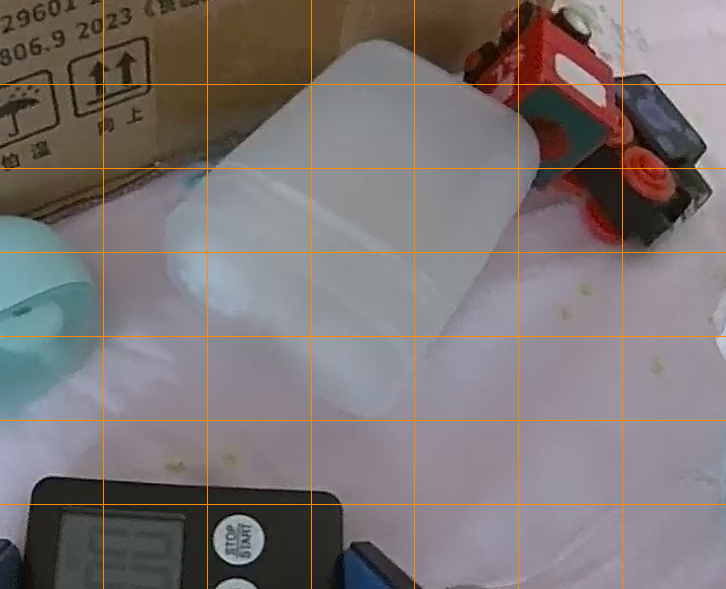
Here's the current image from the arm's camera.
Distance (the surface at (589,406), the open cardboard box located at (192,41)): 5 in
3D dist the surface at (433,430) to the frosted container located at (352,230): 2 in
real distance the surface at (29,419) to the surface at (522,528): 5 in
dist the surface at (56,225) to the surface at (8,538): 3 in
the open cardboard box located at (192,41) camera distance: 7 in
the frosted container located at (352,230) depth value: 6 in
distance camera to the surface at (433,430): 7 in
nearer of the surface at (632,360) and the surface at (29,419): the surface at (29,419)
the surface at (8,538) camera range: 6 in
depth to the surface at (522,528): 7 in
